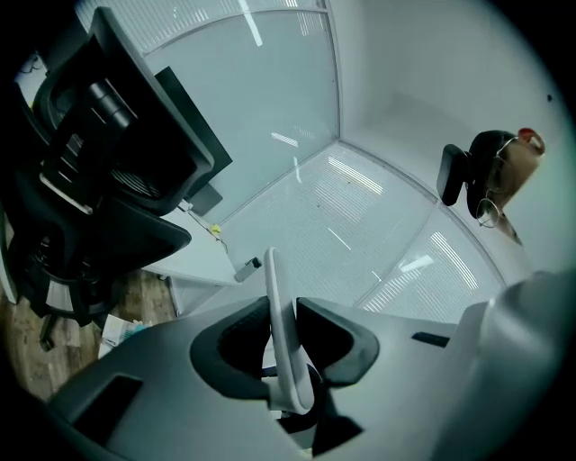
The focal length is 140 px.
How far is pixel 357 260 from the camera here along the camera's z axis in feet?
2.64

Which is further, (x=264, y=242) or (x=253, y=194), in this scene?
(x=253, y=194)

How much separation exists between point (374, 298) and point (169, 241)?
979 millimetres

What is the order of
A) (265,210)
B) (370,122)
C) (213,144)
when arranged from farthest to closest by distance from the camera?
(370,122)
(265,210)
(213,144)

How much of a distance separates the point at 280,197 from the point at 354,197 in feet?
2.01

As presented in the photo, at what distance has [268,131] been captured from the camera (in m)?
0.88

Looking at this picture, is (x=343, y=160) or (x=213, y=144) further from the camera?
(x=343, y=160)

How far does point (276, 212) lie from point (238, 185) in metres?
0.39

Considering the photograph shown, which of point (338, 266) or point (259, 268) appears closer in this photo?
point (338, 266)

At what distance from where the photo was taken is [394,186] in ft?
3.14

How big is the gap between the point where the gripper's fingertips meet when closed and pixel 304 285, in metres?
0.78

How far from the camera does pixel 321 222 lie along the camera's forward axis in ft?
3.20

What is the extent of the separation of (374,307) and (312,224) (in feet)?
2.24

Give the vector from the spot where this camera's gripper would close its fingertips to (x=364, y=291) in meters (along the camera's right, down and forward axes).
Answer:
(0.467, 0.317, 0.609)

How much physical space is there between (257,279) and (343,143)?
5.319 feet

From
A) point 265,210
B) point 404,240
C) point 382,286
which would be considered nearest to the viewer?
point 382,286

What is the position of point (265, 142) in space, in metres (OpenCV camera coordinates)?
(-0.157, -0.669, 0.928)

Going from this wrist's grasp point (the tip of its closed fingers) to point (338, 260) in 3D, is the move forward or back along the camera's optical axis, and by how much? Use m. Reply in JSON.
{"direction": "forward", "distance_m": 0.726}

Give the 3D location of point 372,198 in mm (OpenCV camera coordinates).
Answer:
(677, -252, 961)

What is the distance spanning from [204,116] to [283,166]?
2.480 ft

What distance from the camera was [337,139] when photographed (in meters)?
1.34

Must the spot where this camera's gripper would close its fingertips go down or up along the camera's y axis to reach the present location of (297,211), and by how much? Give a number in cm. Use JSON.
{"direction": "up", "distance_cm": 20.5}

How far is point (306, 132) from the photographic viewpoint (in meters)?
1.06

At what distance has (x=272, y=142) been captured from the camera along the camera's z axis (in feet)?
3.14

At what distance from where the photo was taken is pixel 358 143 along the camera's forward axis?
4.018ft

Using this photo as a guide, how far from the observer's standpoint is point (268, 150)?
0.99 meters

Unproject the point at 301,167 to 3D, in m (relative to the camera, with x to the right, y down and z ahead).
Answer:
(0.151, -0.618, 1.271)
